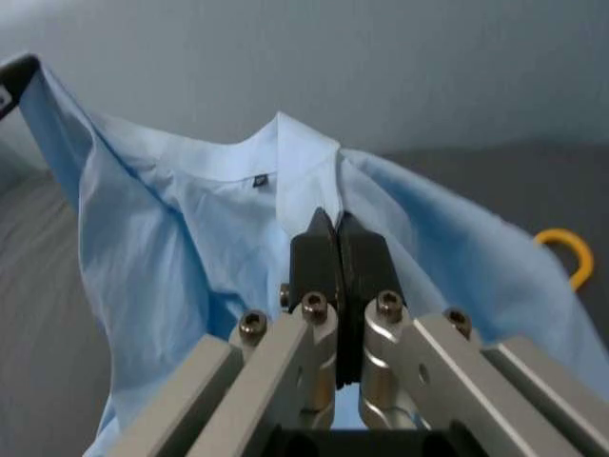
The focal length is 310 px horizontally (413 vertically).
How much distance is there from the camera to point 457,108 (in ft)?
1.667

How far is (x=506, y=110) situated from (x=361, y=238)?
0.498m

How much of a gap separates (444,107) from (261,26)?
1.087 ft

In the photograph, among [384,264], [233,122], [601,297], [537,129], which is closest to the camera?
[384,264]

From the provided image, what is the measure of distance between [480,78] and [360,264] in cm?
48.0

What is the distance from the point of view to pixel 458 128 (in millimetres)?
527

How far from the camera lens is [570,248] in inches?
15.10

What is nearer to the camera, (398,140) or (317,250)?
(317,250)

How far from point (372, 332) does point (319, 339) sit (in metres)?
0.016

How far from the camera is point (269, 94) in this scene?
60.9 centimetres

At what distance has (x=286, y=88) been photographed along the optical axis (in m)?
0.589

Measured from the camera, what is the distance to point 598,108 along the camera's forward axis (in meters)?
0.444

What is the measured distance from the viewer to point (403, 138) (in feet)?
1.873

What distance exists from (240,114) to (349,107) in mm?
240

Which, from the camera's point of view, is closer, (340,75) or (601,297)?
(601,297)

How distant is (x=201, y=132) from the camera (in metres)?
0.728

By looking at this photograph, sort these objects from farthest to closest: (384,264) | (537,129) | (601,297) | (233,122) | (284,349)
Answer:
(233,122) > (537,129) > (601,297) > (384,264) > (284,349)

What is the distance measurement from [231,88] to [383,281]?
60.3 centimetres

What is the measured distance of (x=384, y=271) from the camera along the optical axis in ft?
0.346

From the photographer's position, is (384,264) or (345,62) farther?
(345,62)

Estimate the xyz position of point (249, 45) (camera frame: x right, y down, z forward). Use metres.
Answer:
(-0.095, -0.256, 0.566)

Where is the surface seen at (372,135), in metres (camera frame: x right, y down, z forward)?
(0.135, -0.136, 0.589)

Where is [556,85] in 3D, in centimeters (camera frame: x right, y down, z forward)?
(37.1, -15.9, 44.4)
